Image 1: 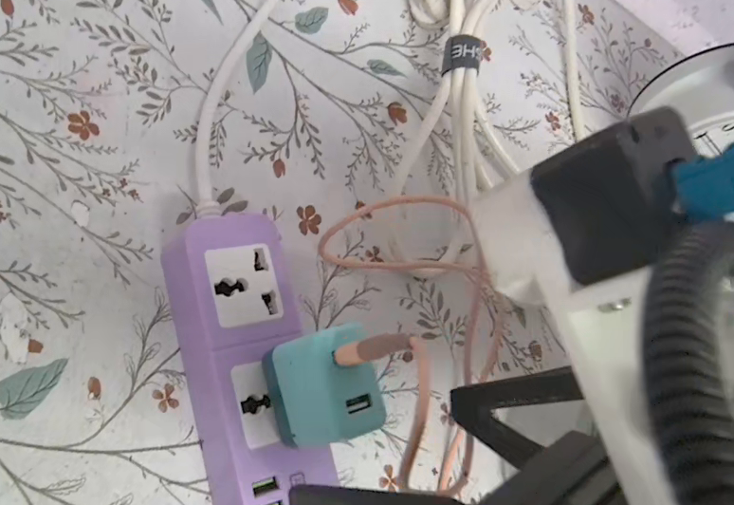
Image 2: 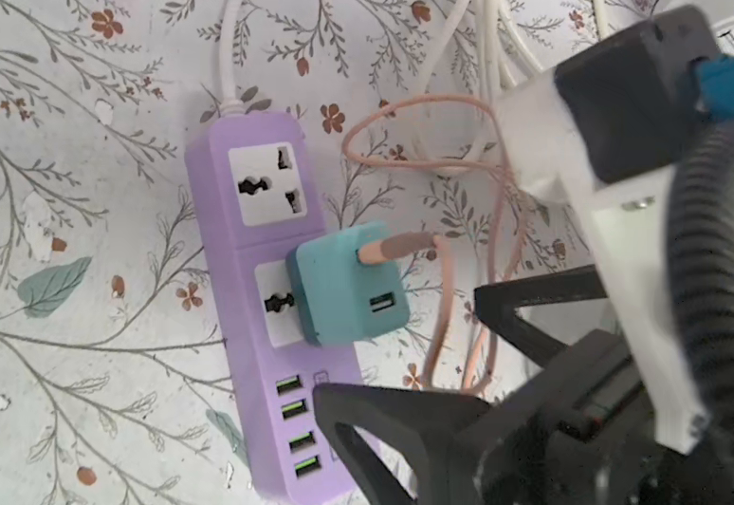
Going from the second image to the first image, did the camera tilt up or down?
up

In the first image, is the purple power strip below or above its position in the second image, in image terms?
below

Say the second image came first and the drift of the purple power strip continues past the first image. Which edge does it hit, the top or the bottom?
the bottom

